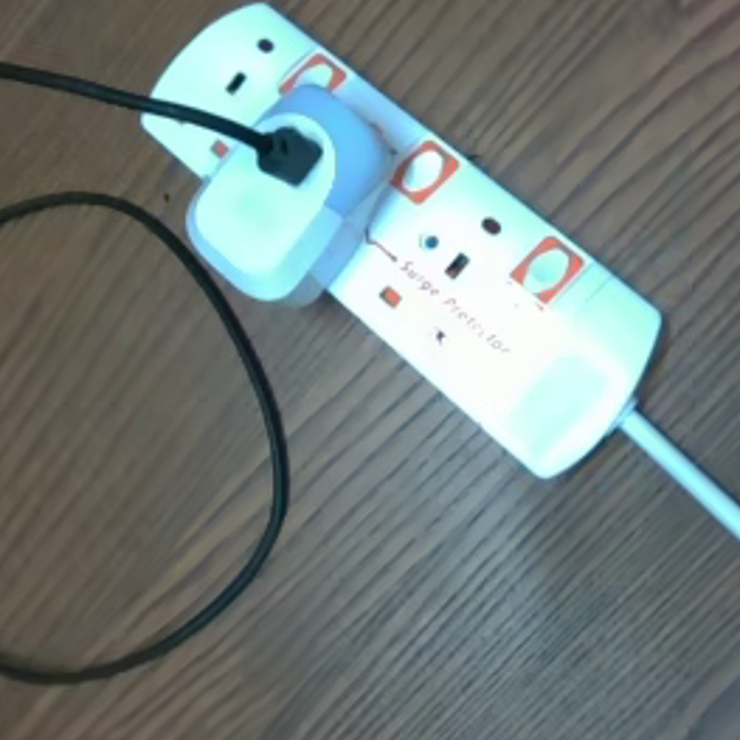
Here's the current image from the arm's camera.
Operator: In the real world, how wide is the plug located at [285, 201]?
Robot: Approximately 2.6 inches.
